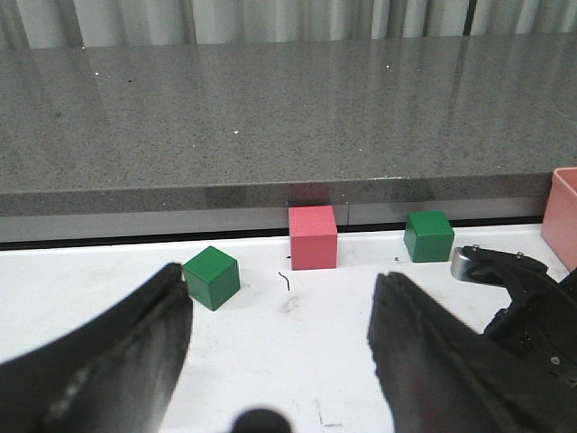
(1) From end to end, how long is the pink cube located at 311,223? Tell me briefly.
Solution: Tip to tip, the pink cube located at 311,223 measures about 80 millimeters.
